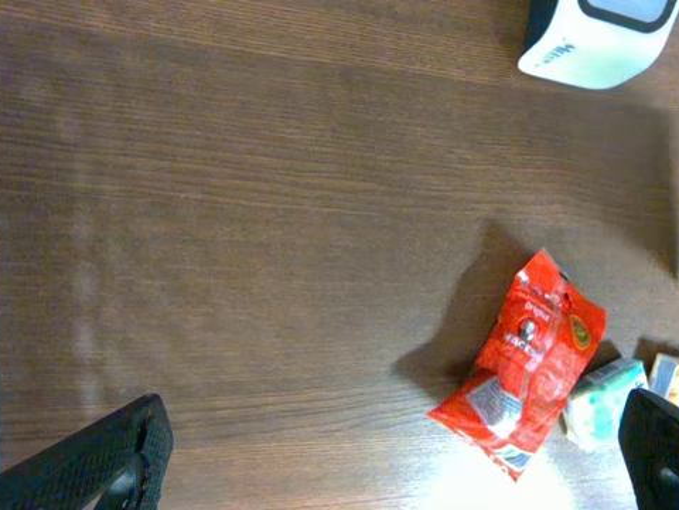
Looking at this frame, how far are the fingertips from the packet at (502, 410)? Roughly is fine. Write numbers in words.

Twenty-seven centimetres

